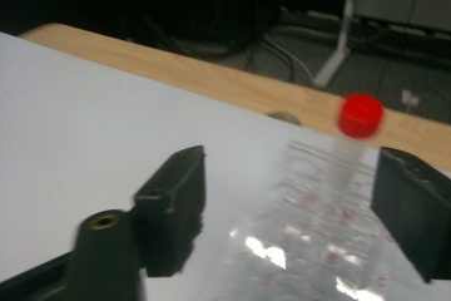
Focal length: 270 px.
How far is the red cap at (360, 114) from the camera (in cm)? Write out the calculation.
Real size ≈ 2.1 cm
Opposite edges: (360, 94), (360, 137)
Size in pixels = 137 − 94 = 43 px
Depth = focal length × real size / size in pixels = 270 × 2.1 / 43 = 13.2 cm
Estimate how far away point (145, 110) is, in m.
0.328
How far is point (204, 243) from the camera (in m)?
0.213
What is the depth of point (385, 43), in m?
1.681
